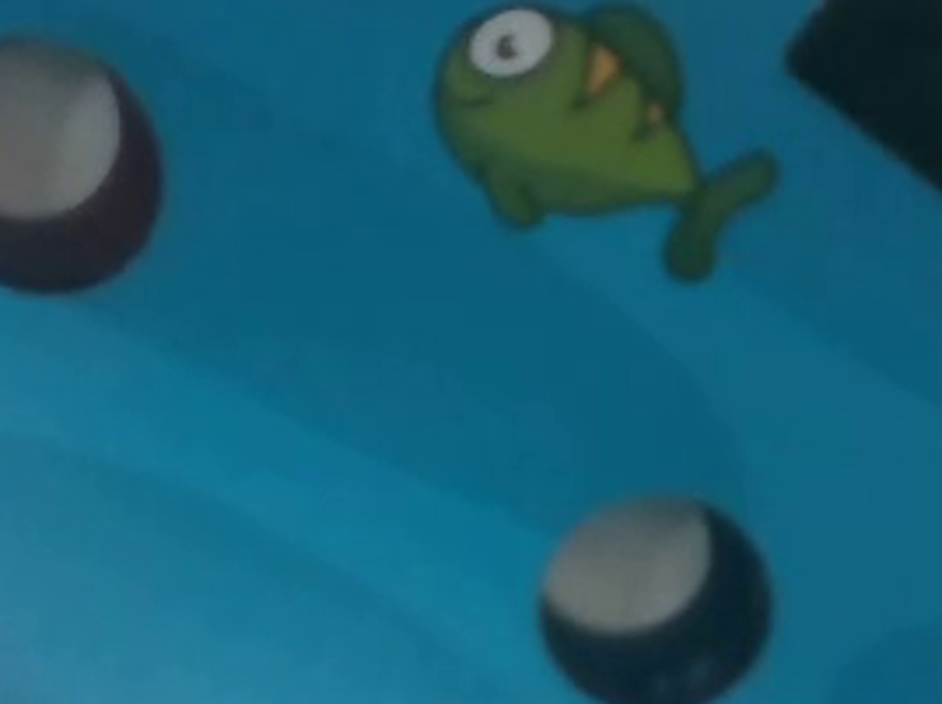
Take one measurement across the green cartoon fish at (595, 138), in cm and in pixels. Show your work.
True size ≈ 1.8 cm
Endpoints: (494, 13), (705, 275)
Size in pixels = √((705 - 494)² + (275 - 13)²) = 336 px
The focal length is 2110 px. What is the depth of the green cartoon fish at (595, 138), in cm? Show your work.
Depth = focal length × true size / size in pixels = 2110 × 1.8 / 336 = 11.3 cm
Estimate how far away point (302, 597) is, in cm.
12.4
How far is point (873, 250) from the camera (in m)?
0.117
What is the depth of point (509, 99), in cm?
11.5
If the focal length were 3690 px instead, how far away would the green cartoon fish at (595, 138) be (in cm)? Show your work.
Depth = focal length × true size / size in pixels = 3690 × 1.8 / 336 = 19.8 cm
